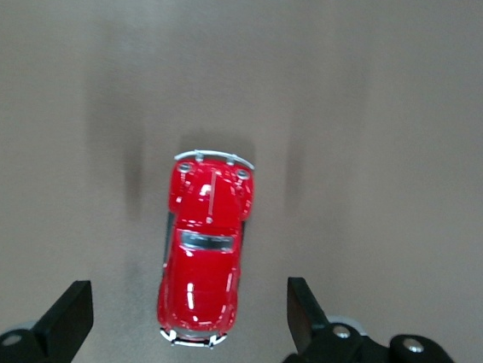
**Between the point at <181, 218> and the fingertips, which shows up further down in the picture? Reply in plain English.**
In the picture, the fingertips appear further down.

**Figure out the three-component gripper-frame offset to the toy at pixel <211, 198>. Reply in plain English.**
Reaching the toy at pixel <211, 198> means the fingers travel 1.0 cm to the right, 4.4 cm up and 0.5 cm forward.

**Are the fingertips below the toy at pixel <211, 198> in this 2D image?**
Yes.

